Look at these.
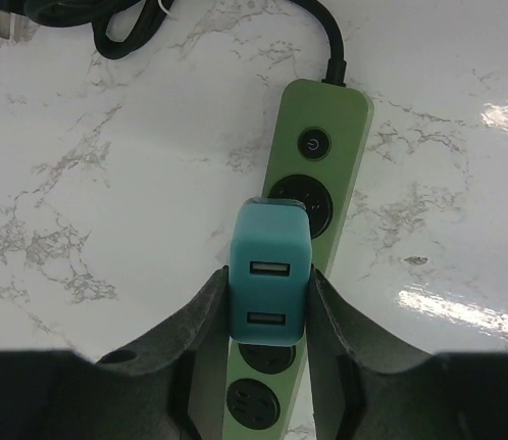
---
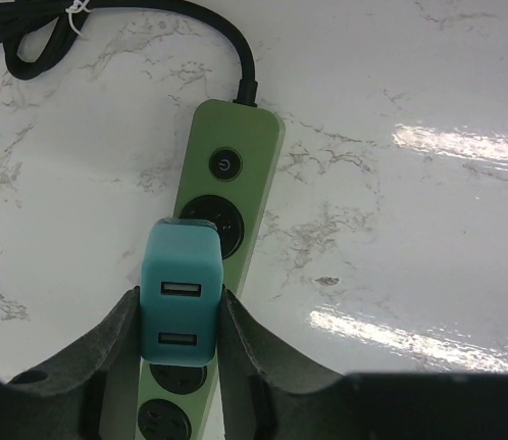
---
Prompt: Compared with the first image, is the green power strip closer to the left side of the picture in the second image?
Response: yes

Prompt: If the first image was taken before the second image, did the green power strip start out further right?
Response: yes

